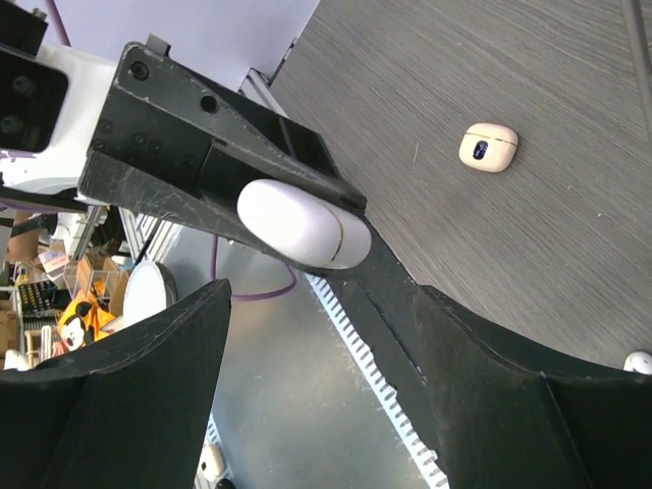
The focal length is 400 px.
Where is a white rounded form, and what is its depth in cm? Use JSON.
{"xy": [311, 231], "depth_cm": 14.4}
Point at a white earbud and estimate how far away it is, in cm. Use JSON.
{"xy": [635, 364], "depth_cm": 30.1}
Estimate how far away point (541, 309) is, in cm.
35.7
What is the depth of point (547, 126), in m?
0.367
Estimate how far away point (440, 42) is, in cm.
45.2
